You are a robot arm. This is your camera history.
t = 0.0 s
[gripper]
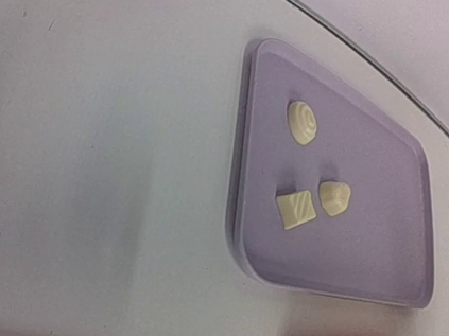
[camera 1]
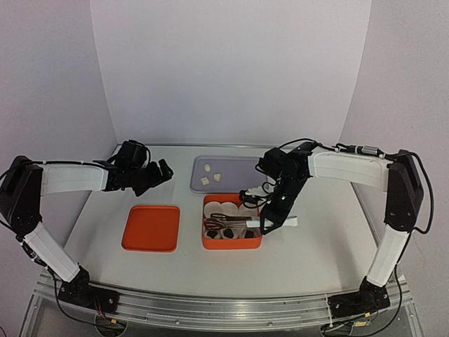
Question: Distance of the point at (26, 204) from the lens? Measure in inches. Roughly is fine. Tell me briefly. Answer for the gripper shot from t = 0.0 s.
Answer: Roughly 7 in.

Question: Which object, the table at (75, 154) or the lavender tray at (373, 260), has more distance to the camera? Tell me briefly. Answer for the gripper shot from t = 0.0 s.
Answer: I'd go with the lavender tray.

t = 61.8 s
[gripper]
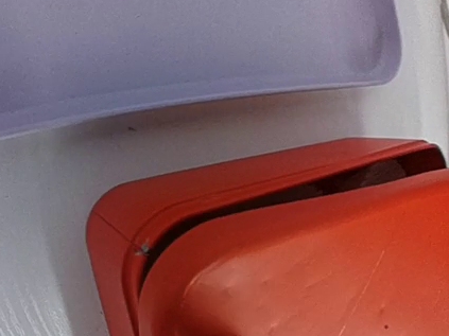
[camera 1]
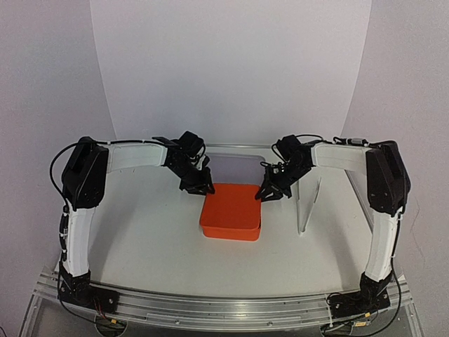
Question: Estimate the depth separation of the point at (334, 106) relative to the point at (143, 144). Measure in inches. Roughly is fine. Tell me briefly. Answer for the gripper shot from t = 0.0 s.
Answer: 5 in behind.

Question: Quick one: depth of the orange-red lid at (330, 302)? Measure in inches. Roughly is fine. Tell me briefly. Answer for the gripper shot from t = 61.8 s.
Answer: It's 4 in away.

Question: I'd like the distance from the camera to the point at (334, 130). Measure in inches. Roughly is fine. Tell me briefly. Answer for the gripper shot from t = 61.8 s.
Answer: It's 8 in away.

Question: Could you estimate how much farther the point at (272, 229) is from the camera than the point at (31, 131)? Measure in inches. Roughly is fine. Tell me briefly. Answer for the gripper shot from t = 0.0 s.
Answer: I'd say 3 in.

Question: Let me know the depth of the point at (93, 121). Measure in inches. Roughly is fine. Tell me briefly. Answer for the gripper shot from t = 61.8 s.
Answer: It's 5 in away.

